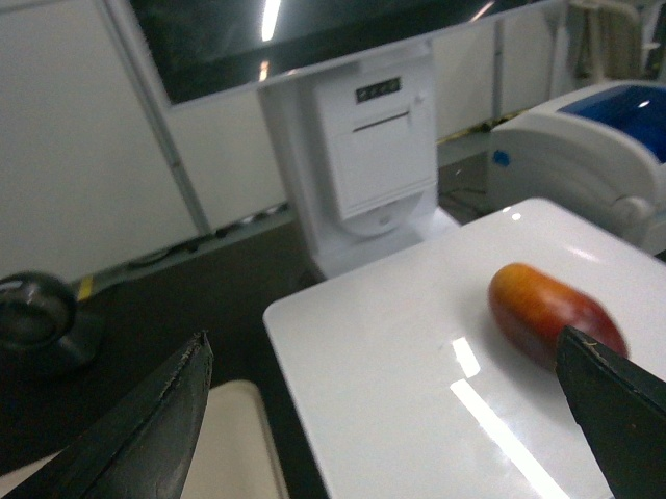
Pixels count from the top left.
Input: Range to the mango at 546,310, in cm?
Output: 30.0
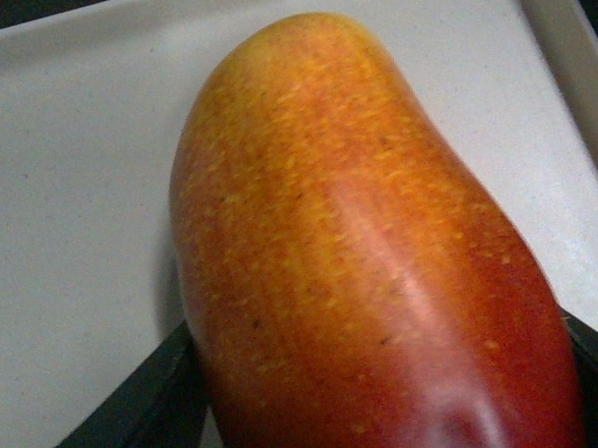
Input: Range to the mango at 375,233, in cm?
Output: 6.5
